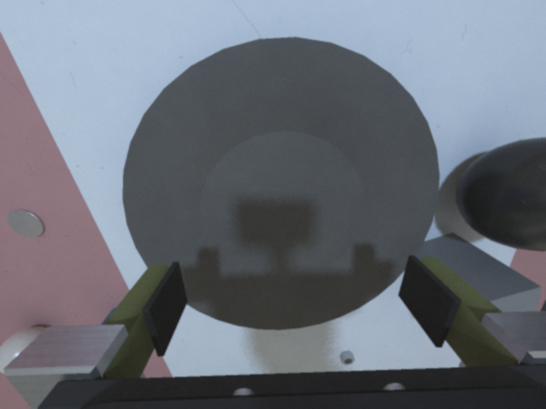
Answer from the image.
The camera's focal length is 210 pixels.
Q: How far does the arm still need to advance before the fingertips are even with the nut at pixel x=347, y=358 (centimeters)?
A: Around 6.7 cm to go.
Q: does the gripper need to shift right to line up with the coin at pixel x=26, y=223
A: no
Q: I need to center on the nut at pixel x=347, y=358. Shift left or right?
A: Right, no doubt.
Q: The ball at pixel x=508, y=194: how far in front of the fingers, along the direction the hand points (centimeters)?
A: The ball at pixel x=508, y=194 is 2.7 cm ahead.
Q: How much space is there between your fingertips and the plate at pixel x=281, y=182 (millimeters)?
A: 71 mm away.
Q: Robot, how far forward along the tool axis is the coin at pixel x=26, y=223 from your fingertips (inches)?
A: Looks like 2.6 in.
